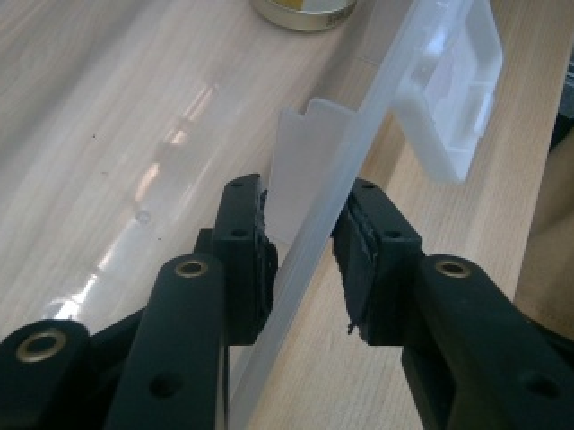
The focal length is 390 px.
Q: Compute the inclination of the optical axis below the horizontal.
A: 68 degrees
